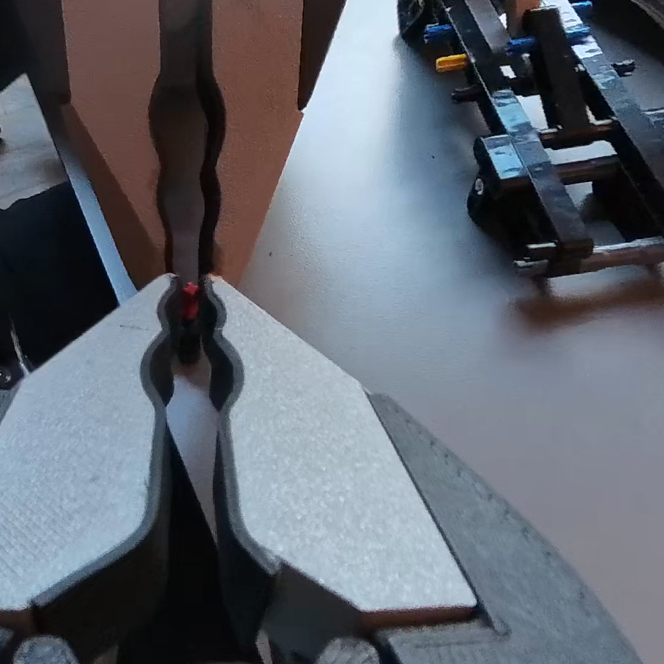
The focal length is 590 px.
1. How far back from the lens is the yellow pin at (452, 62)?
0.213 m.
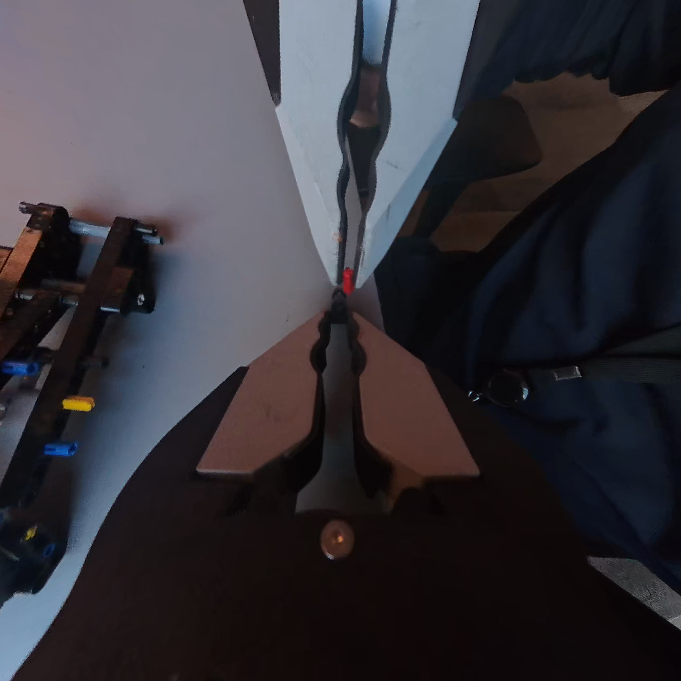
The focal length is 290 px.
2. How far back from the lens is the red pin at (347, 280)?
0.119 m.
